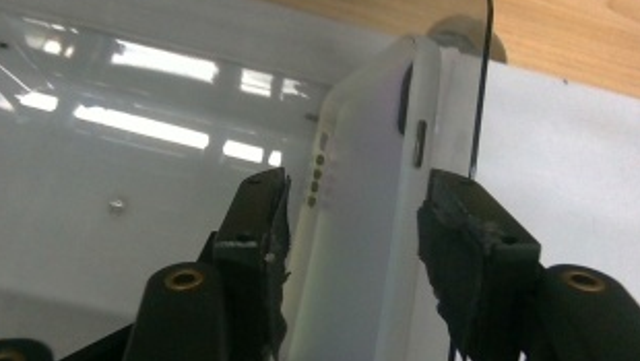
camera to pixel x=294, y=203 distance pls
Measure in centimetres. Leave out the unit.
20.5

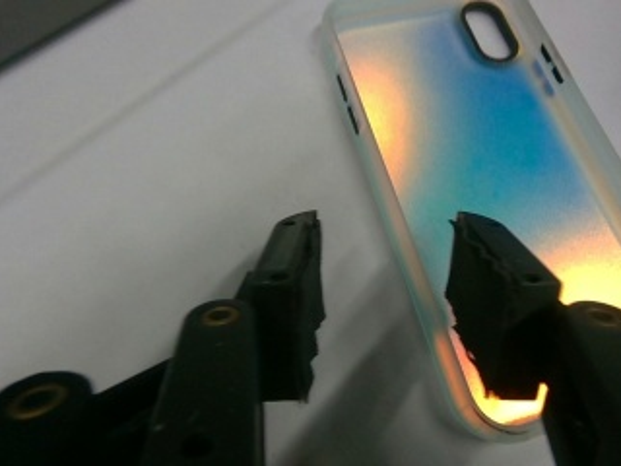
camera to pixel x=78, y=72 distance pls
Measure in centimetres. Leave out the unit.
14.7

